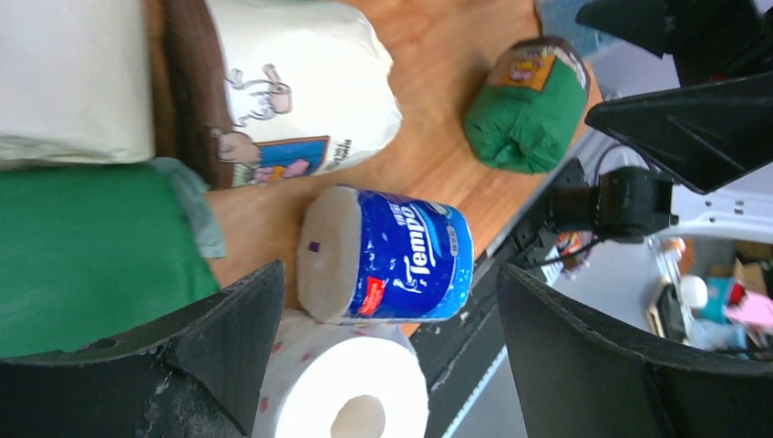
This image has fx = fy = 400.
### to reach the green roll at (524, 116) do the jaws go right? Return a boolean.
True

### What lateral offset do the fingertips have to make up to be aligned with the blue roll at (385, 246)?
Left by 0.005 m

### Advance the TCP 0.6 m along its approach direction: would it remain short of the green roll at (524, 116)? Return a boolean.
False

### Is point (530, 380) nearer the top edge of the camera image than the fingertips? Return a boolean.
False

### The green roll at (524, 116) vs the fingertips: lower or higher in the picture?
Higher

